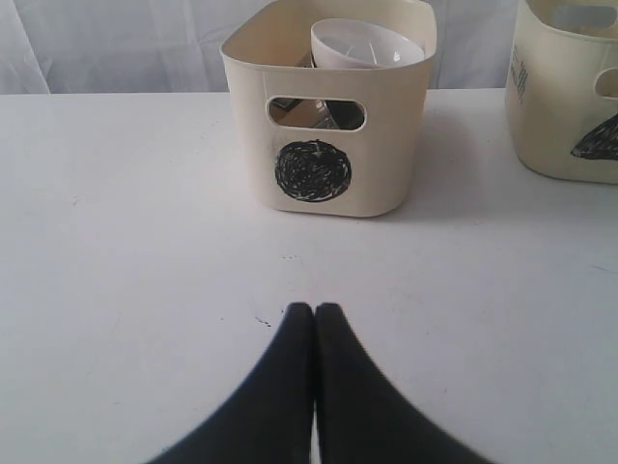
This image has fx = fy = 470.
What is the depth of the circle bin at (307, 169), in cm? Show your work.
Actual size ≈ 15.5 cm
Opposite edges: (233, 108), (422, 108)
Size in the image = 422 − 233 = 189 px
Depth = focal length × actual size / size in the image = 470 × 15.5 / 189 = 38.5 cm
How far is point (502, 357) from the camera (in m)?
0.31
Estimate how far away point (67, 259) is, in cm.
40.0
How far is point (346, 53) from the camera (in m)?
0.47
